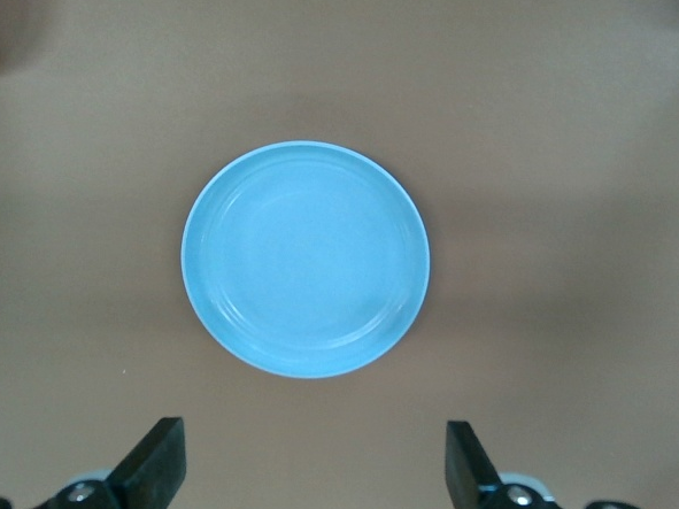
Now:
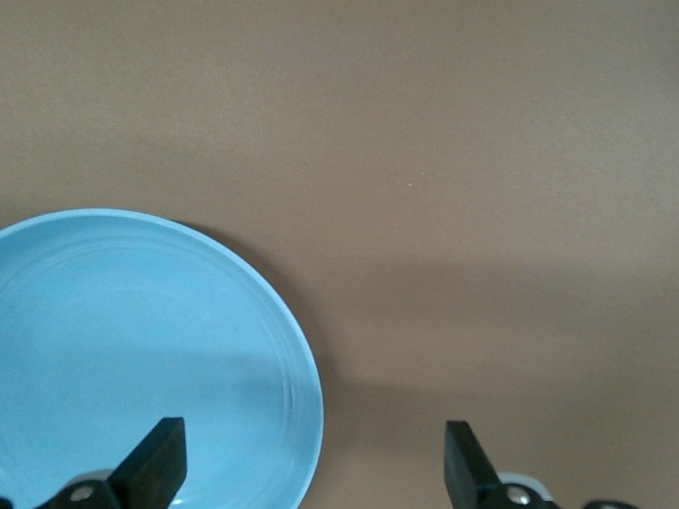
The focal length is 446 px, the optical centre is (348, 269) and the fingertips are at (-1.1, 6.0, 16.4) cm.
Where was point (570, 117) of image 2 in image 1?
[574, 47]
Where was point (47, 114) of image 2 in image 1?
[239, 87]
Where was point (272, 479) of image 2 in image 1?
[391, 312]
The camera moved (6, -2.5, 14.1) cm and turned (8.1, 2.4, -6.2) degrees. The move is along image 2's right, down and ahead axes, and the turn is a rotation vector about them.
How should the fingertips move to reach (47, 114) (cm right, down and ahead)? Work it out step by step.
In image 1: (239, 87)
Lens distortion: small
With the camera's turn undone = (239, 87) rotated by (-8.1, -2.4, 6.2) degrees = (241, 144)
Shift in x = 241 - 47 = 194 px
Pixels from centre = 241 - 348 = -107 px
Depth = (focal length · move right - pixels from centre · move ahead) / shift = (446 · 6 - (-107) · 14.1) / 194 = (2676 - (-1508.7)) / 194 = 4184.7 / 194 = 21.6 cm
Right of the camera ≈ -14.8 cm
Down from the camera ≈ -7.6 cm
Offset = (right, down, depth) - fingertips = (-14.8, -7.6, 21.6) - (-1.1, 6.0, 16.4) = (-13.7, -13.6, 5.2) cm
Between the fingers? no
